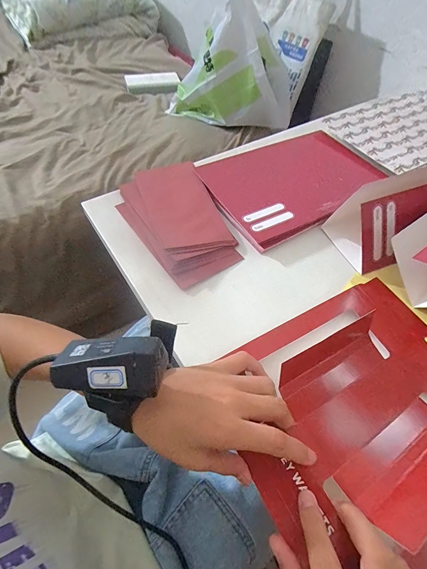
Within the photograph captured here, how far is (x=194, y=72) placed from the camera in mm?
714

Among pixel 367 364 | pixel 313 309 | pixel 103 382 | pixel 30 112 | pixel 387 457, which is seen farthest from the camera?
pixel 30 112

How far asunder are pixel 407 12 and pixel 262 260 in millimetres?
696

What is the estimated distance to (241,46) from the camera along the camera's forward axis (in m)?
0.629

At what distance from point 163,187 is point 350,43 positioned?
2.213 ft

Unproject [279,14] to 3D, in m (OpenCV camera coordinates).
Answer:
(0.160, -0.662, 0.723)

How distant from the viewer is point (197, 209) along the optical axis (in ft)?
1.256

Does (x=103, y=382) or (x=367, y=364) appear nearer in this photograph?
(x=103, y=382)

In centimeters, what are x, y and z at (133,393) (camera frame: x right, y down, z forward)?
(-5.0, 6.8, 16.6)

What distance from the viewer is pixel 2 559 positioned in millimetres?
181

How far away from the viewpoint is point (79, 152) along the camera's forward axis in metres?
0.684

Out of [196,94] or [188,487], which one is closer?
[188,487]

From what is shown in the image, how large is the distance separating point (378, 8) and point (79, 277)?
893 millimetres

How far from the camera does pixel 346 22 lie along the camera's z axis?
70.7 cm

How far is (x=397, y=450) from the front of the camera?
0.726 ft

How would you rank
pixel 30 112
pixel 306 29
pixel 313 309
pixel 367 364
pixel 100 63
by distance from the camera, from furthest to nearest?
1. pixel 100 63
2. pixel 30 112
3. pixel 306 29
4. pixel 313 309
5. pixel 367 364

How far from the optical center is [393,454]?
8.58 inches

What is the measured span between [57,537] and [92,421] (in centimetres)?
13.0

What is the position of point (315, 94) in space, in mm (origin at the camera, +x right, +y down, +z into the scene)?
(277, -518, 799)

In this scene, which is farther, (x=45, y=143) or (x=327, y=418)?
(x=45, y=143)

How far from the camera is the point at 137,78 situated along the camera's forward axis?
904 mm

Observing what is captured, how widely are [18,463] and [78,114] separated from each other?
85.9cm

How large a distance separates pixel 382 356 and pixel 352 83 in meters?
0.749
